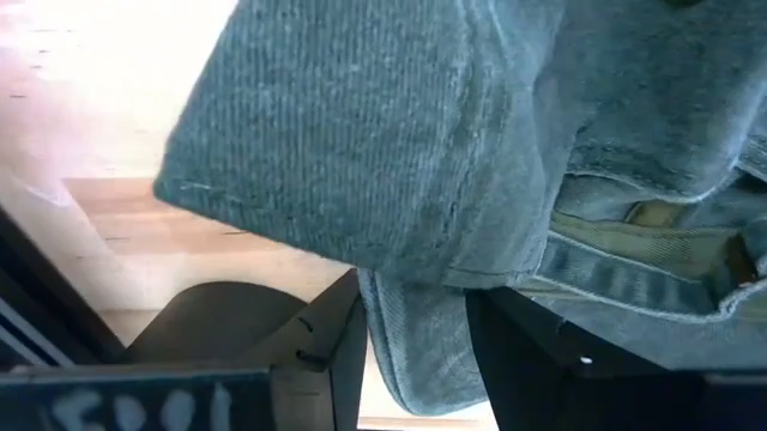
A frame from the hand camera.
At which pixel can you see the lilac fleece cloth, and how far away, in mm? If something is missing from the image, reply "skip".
skip
